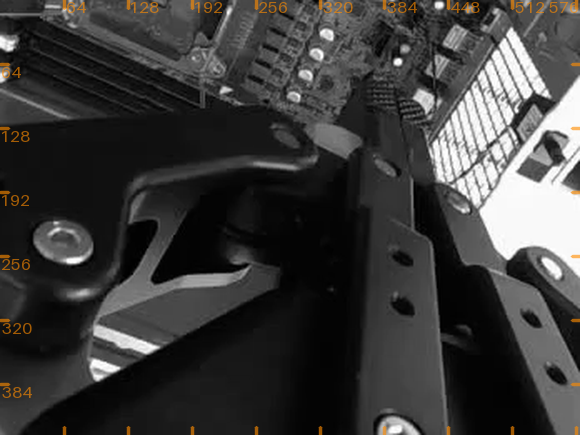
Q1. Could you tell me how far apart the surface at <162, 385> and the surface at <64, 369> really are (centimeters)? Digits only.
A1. 1.3

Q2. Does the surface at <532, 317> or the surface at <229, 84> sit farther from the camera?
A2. surface at <229, 84>

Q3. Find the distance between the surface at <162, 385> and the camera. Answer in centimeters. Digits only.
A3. 6.8

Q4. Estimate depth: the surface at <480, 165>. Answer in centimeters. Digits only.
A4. 26.0

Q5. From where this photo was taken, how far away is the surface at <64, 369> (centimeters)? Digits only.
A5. 7.4

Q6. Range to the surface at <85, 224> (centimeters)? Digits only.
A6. 7.8

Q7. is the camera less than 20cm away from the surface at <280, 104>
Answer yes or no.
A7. no

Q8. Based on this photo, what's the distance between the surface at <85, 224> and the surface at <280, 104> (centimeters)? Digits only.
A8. 30.6

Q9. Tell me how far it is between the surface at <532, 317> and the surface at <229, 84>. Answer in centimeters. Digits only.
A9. 30.1

